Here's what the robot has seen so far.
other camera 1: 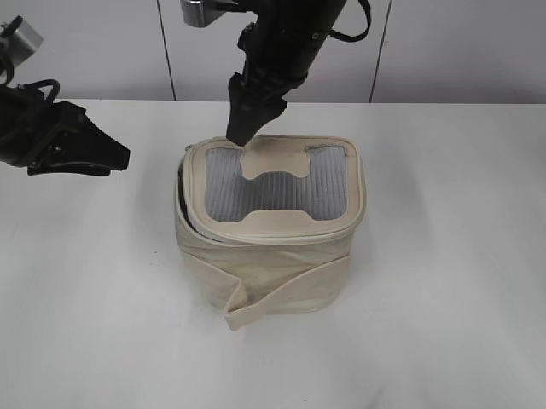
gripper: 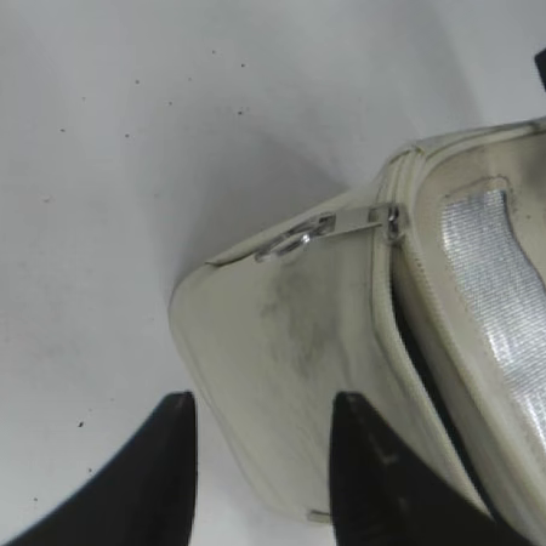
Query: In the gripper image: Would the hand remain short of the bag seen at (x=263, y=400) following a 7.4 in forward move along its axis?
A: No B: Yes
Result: A
